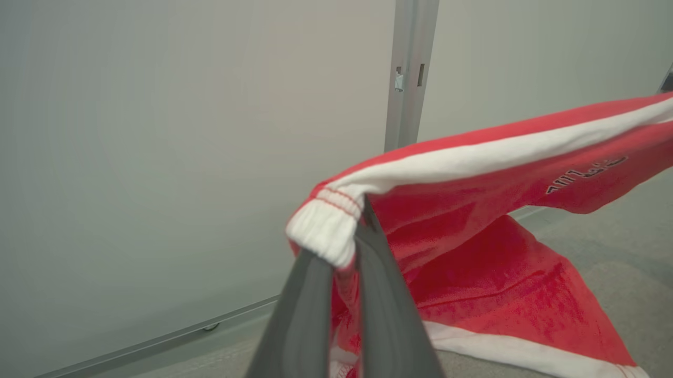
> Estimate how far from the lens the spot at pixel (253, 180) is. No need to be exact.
0.37 metres.
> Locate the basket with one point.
Not in frame.
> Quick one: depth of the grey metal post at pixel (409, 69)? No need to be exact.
0.37 metres.
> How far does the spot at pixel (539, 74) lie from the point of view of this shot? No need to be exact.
0.48 metres.
